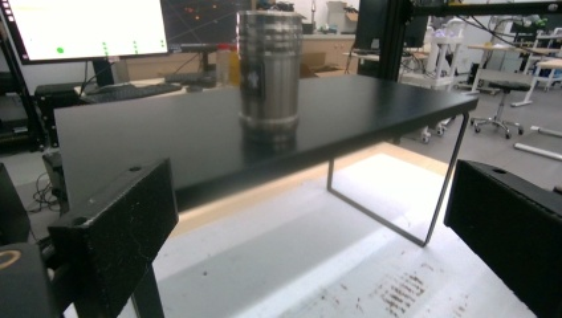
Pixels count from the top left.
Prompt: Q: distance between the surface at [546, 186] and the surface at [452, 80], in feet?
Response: Approximately 3.8 ft.

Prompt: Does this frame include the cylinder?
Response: yes

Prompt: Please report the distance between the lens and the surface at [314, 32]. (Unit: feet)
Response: The camera is 10.5 ft from the surface at [314, 32].

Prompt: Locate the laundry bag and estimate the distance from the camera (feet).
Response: No laundry bag in view, so I can't say.

